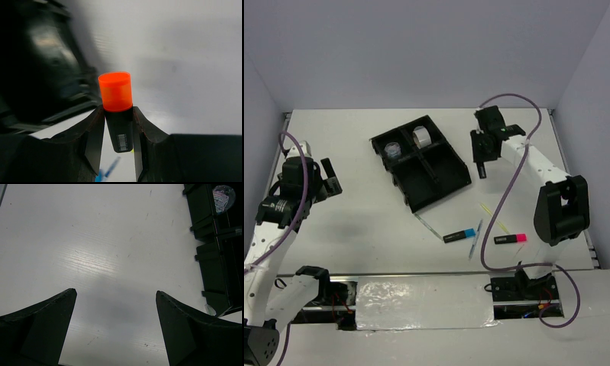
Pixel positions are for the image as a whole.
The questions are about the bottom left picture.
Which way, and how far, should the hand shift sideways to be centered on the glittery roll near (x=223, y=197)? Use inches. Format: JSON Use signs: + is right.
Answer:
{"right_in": 8.9}
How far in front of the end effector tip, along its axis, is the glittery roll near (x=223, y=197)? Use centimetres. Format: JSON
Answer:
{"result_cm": 25.5}
